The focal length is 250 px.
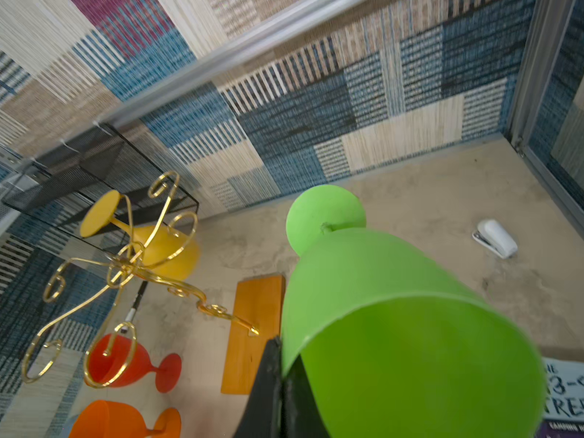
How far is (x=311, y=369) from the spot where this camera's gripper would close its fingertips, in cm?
3.0

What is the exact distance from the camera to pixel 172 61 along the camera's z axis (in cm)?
47.0

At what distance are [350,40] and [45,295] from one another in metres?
0.965

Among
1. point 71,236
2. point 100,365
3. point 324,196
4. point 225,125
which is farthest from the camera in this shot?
point 71,236

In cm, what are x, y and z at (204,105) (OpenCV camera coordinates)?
(-20.0, -24.1, 54.5)

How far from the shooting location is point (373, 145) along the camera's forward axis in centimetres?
61.8

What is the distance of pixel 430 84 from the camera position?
50.9cm

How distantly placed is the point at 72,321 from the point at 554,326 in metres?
1.105

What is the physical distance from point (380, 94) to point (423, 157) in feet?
0.609

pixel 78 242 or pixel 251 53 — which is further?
pixel 78 242

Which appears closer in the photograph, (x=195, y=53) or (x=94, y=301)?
(x=195, y=53)

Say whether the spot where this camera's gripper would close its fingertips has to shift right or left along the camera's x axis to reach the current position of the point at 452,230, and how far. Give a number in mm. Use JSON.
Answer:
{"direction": "right", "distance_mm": 310}

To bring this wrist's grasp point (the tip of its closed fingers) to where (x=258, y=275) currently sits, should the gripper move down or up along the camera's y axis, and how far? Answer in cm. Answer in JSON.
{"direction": "down", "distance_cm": 8.1}

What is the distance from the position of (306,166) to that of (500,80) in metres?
0.423

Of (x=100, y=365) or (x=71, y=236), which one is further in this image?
(x=71, y=236)

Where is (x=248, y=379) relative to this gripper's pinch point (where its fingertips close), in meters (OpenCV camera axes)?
(-0.078, 0.233, 0.369)

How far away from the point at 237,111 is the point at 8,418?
88.3 cm

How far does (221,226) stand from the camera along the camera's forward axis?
76.6 centimetres

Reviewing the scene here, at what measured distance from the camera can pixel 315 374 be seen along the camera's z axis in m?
0.117

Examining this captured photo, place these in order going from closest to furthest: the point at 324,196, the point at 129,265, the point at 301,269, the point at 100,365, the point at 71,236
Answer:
the point at 301,269, the point at 324,196, the point at 129,265, the point at 100,365, the point at 71,236

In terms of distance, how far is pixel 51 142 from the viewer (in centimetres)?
61.0

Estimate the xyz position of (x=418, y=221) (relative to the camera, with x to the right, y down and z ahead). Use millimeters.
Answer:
(259, 3, 521)

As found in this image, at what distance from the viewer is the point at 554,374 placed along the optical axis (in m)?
0.322

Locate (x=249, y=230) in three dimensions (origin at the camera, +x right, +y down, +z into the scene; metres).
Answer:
(-0.124, 0.032, 0.705)

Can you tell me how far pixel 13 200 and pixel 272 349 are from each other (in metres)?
0.818

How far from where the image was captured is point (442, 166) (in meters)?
0.567

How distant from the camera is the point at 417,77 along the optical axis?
49.8 cm
